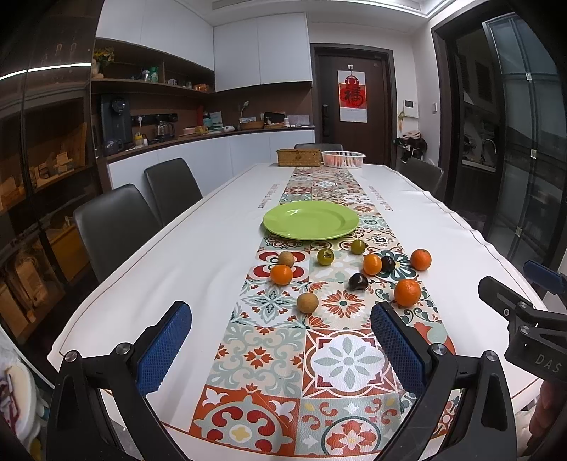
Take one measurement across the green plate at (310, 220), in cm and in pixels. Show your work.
Physical span ≈ 21.5 cm
Edge pixels: (263, 220), (358, 220)
Span in pixels = 358 − 263 = 95 px
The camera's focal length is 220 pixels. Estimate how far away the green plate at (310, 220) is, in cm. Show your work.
Depth = focal length × physical span / span in pixels = 220 × 21.5 / 95 = 49.8 cm
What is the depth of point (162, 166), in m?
1.07
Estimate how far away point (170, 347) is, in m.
0.08
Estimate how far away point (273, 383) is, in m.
0.19
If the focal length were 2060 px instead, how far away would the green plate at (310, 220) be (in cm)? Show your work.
Depth = focal length × physical span / span in pixels = 2060 × 21.5 / 95 = 466.2 cm
